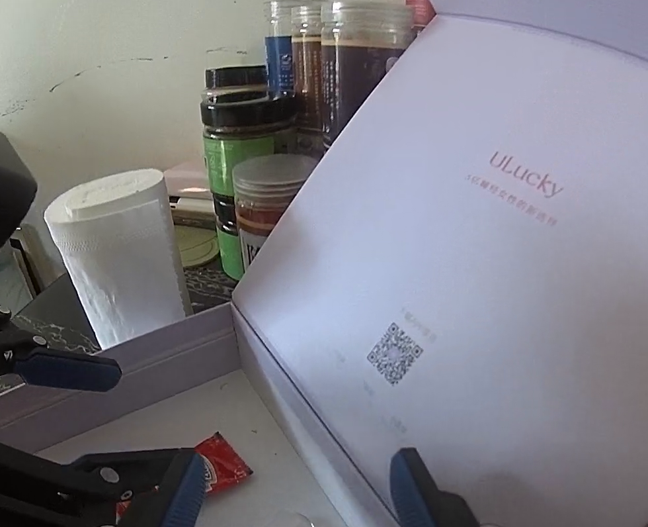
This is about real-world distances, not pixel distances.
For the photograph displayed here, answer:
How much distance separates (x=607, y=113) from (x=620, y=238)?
5.7 centimetres

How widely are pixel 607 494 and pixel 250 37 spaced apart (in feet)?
1.468

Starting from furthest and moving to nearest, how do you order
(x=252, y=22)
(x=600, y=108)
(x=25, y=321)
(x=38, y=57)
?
(x=38, y=57)
(x=252, y=22)
(x=25, y=321)
(x=600, y=108)

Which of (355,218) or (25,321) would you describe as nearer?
(355,218)

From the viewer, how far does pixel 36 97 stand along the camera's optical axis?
1.690 ft

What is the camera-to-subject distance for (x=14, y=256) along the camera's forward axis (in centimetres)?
71.5

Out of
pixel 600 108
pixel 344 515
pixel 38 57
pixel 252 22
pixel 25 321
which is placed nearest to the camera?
pixel 600 108

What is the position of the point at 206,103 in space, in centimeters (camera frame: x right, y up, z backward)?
(-8.5, 12.5, -28.5)

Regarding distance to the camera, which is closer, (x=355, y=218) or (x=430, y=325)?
(x=430, y=325)

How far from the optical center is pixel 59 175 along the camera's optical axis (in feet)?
1.919

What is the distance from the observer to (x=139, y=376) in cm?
22.1

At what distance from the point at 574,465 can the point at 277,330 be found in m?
0.151

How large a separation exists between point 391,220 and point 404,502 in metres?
0.122

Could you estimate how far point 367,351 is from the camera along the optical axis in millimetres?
165

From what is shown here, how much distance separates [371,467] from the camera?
0.144 m

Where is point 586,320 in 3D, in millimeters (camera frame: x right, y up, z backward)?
(87, -14, -113)

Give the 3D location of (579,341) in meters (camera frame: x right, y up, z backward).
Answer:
(0.084, -0.021, -0.112)

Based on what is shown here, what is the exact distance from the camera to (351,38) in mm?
222

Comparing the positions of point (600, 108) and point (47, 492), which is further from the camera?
point (600, 108)

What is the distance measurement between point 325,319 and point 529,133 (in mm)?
125

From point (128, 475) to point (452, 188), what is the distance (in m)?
0.172

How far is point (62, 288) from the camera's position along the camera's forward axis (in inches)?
13.99

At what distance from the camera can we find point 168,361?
8.98 inches
